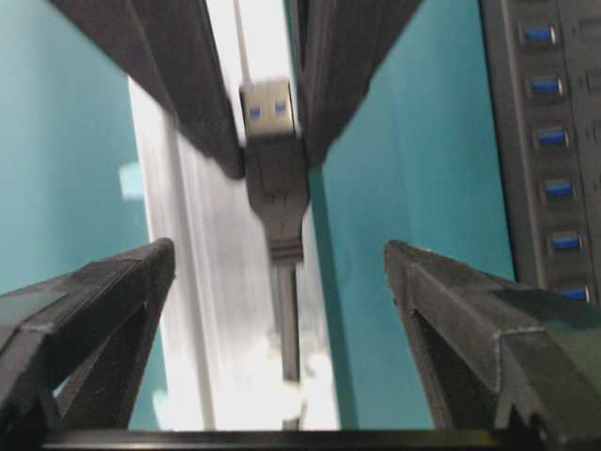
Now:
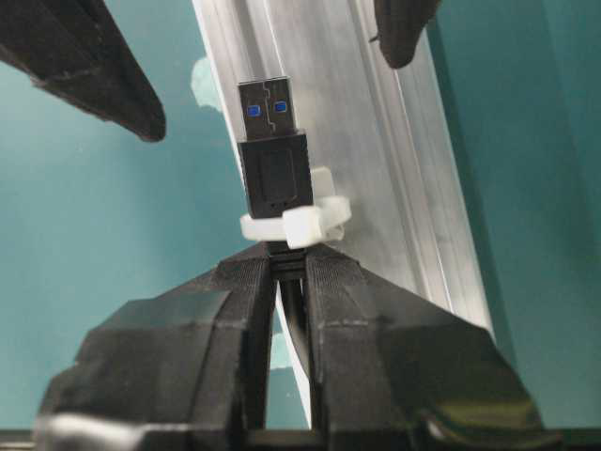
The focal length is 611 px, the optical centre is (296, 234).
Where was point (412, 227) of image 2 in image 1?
[250, 63]
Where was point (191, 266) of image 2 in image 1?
[68, 91]
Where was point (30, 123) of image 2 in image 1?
out of view
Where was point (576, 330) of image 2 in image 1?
[378, 185]
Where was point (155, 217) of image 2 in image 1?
[44, 47]
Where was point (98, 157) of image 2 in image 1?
out of view
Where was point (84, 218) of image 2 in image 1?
out of view
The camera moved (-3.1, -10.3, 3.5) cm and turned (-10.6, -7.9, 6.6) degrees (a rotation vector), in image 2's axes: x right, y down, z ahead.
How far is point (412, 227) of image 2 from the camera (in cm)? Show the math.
Same point in image 1: (250, 63)
Lens distortion: small
Without the rotation = (250, 63) rotated by (10.6, 7.9, -6.6) degrees = (307, -64)
Disparity in y = -64 - 227 = -291 px
Pixels from centre = -64 - 234 = -298 px
Depth = (focal length · move down - pixels from centre · move ahead) / disparity = (611 · (-10.3) - (-298) · 3.5) / (-291) = (-6293.3 - (-1043)) / (-291) = -5250.3 / (-291) = 18.0 cm
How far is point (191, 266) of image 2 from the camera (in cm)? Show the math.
Same point in image 1: (68, 91)
Lens distortion: small
Without the rotation = (68, 91) rotated by (10.6, 7.9, -6.6) degrees = (128, -2)
Disparity in y = -2 - 266 = -268 px
Pixels from centre = -2 - 234 = -236 px
Depth = (focal length · move down - pixels from centre · move ahead) / disparity = (611 · (-10.3) - (-236) · 3.5) / (-268) = (-6293.3 - (-826)) / (-268) = -5467.3 / (-268) = 20.4 cm
